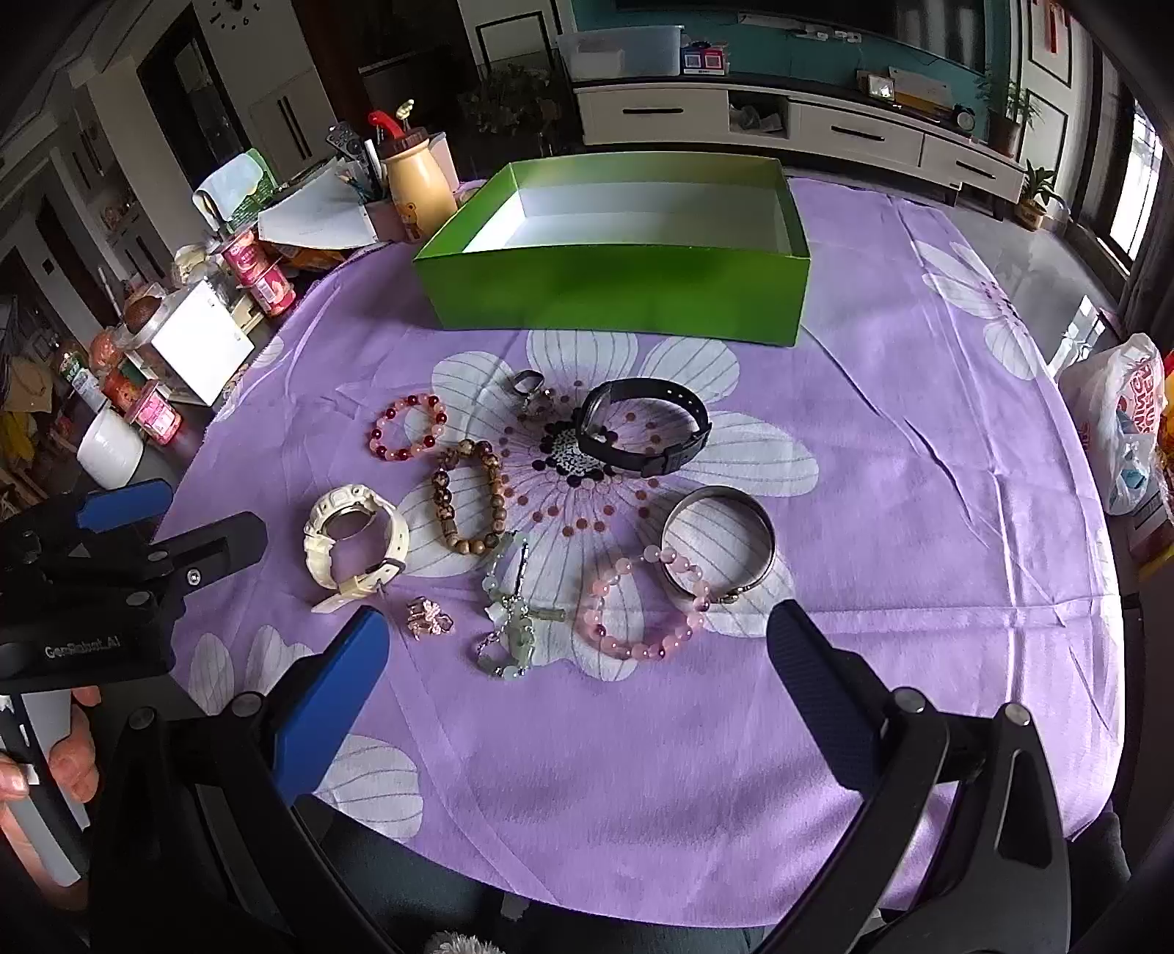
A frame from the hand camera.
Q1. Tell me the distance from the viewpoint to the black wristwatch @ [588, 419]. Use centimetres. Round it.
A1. Maybe 25 centimetres.

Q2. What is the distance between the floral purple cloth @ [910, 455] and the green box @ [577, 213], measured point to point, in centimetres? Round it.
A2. I'd say 40 centimetres.

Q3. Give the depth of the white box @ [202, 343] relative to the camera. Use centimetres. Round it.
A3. The camera is 36 centimetres from the white box @ [202, 343].

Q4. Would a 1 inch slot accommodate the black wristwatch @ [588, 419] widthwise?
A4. no

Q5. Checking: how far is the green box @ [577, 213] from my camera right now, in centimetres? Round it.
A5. The camera is 43 centimetres from the green box @ [577, 213].

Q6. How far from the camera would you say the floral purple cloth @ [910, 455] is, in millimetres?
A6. The floral purple cloth @ [910, 455] sits about 222 millimetres away.

